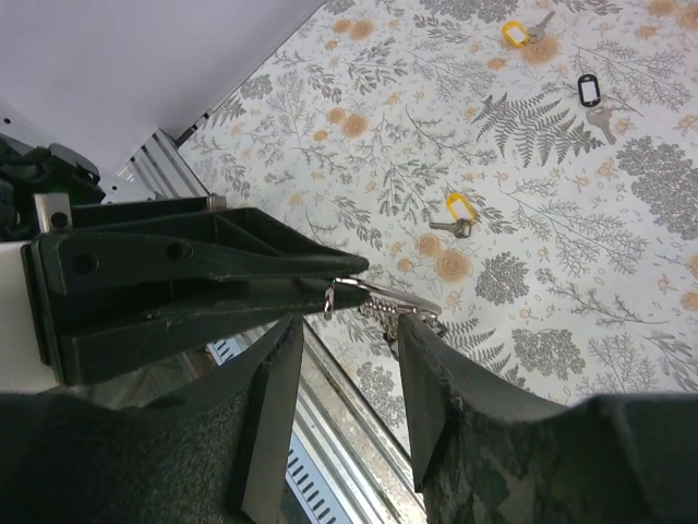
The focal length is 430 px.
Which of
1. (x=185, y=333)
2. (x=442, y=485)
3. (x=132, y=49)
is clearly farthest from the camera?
(x=132, y=49)

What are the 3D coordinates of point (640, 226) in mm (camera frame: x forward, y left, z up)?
(450, -307, 43)

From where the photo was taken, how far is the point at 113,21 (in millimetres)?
628

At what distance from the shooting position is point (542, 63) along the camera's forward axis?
1.800 ft

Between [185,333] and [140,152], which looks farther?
[140,152]

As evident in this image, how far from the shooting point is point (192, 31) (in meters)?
0.70

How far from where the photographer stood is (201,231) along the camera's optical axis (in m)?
0.20

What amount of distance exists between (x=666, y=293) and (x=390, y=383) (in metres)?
0.30

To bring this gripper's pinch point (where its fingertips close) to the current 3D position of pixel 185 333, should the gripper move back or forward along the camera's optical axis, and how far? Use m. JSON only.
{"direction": "forward", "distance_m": 0.027}

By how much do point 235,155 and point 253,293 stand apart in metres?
0.56

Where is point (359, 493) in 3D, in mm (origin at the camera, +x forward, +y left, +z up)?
(468, -7, -250)

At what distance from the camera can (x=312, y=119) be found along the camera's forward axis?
65.9 cm

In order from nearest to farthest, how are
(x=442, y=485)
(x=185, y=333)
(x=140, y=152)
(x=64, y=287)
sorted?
(x=442, y=485) < (x=64, y=287) < (x=185, y=333) < (x=140, y=152)

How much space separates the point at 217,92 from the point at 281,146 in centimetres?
22.5

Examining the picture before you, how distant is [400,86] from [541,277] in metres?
0.34

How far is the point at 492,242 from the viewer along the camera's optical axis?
50.1 cm

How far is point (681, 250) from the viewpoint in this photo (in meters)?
0.43

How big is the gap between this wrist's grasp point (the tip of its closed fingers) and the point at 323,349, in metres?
0.40

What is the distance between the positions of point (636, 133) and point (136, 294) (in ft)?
1.76

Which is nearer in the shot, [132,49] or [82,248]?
[82,248]

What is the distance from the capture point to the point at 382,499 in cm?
45.9

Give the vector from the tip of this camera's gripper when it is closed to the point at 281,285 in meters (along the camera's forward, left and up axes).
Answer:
(0.052, 0.033, 0.010)

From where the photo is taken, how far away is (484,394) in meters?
0.08

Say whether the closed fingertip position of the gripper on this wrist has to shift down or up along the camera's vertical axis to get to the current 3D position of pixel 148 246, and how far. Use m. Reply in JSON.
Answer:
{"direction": "up", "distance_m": 0.027}

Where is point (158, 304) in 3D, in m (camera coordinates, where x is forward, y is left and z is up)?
(0.190, 0.087, -0.017)

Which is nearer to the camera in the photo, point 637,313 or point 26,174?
point 26,174

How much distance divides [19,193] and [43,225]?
124 mm
